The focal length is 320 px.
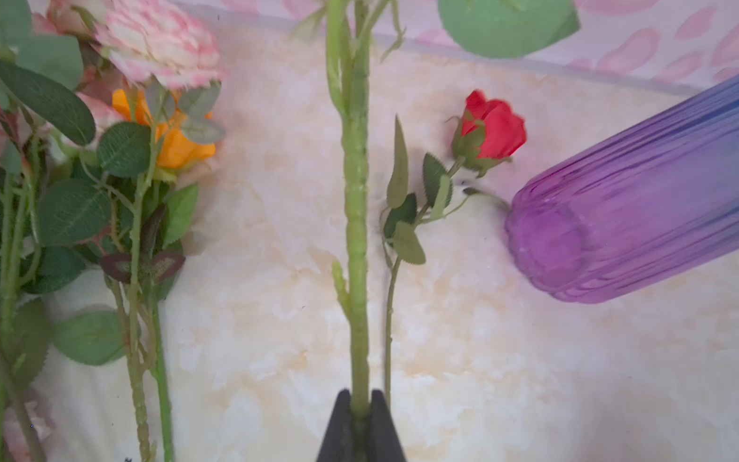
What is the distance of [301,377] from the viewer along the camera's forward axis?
0.727ft

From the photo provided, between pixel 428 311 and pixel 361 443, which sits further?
pixel 428 311

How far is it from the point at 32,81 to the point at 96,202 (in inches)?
2.67

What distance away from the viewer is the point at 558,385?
0.253 m

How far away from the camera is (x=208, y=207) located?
24.8 cm

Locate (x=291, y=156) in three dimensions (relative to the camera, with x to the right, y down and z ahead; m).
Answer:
(-0.070, -0.061, 0.276)

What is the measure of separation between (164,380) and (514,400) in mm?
249

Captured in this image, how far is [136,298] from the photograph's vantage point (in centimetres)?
20.1

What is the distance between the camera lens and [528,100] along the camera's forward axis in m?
0.349

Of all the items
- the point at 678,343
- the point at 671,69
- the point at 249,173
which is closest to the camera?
the point at 249,173

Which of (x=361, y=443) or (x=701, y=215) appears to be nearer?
(x=361, y=443)

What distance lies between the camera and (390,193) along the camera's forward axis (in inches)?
9.99

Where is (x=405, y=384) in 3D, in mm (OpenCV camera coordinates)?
(26, 105, 233)

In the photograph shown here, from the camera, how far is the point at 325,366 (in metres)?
0.227

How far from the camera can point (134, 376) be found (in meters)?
0.191

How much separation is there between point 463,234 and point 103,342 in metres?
0.277

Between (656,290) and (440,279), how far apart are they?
206mm
